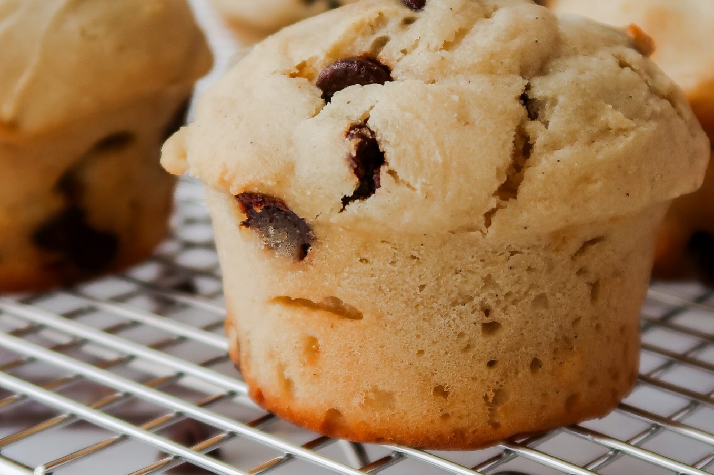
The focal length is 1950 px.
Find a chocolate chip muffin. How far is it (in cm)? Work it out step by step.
Position in the image: (438, 214)
Edge pixels: (224, 271), (704, 137)
Size in the image = sqrt((704 - 224)**2 + (271 - 137)**2) = 498 px
True size ~ 6.9 cm
Distance = focal length * true size / size in the image = 1950 * 6.9 / 498 = 27.0 cm
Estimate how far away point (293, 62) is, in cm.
27.5
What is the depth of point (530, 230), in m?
0.260
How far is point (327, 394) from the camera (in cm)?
27.4
